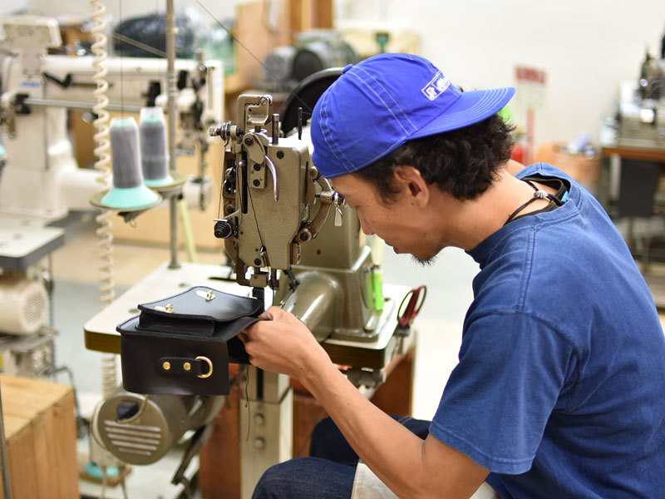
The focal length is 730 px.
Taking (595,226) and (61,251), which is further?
(61,251)

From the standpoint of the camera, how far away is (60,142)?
2.40 meters

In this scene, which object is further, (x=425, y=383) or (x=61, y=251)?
(x=61, y=251)

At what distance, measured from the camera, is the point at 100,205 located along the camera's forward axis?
5.27ft

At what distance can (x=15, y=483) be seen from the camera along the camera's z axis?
5.46 feet

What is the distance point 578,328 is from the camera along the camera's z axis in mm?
947

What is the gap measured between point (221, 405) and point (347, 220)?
54cm

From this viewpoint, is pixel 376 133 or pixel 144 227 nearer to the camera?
pixel 376 133

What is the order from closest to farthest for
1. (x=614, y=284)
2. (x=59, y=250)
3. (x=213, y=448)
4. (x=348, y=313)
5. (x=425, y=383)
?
(x=614, y=284) → (x=348, y=313) → (x=213, y=448) → (x=425, y=383) → (x=59, y=250)

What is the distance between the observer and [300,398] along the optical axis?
2.00 metres

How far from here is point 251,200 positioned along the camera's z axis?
1304 mm

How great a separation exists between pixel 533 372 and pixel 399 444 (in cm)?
22

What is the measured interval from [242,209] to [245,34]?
10.6 feet

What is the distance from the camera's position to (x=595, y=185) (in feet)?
13.6

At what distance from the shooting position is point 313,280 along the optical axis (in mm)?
1500

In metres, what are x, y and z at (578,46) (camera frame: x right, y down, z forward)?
(1.65, -1.35, 4.91)

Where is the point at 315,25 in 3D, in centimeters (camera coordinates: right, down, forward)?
(-12, -164, 536)

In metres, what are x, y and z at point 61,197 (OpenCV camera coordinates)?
(-0.90, -0.17, 2.43)

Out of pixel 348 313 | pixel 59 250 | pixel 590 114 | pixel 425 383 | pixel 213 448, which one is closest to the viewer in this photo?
pixel 348 313

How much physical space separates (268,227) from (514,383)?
22.1 inches

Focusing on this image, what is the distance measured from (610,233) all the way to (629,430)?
0.30 meters

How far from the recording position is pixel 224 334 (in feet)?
3.84

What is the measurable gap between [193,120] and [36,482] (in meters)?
1.11
